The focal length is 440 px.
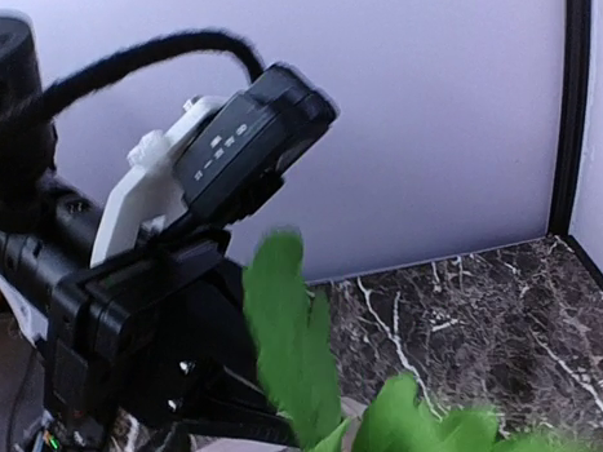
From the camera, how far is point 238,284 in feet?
0.554

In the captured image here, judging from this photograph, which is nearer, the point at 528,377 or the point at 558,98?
the point at 528,377

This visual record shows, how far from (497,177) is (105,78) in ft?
2.171

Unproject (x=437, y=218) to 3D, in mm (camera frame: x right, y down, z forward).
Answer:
(217, -11, 686)

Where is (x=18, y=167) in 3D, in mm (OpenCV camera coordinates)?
(-110, -22, 147)

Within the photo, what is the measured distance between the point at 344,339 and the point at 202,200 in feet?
1.577

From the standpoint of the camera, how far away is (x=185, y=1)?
0.501m

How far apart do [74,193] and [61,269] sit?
0.042 metres

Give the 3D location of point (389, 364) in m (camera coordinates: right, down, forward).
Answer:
(0.109, 0.174, 0.529)

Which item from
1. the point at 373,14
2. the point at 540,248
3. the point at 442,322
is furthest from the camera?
the point at 540,248

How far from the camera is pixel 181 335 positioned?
14.5 centimetres

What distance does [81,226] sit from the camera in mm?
167

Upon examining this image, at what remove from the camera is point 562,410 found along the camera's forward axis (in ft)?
1.355

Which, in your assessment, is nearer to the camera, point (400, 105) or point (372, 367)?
point (372, 367)

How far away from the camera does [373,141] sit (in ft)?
2.017

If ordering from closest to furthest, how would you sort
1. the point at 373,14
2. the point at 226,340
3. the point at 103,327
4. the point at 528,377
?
the point at 103,327 < the point at 226,340 < the point at 528,377 < the point at 373,14

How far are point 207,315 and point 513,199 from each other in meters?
0.656

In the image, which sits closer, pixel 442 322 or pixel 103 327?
pixel 103 327

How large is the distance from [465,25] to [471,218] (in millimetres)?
313

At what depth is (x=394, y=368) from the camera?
521 millimetres

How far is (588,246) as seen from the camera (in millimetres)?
619

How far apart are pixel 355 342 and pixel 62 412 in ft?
1.540

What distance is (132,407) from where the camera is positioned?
160mm
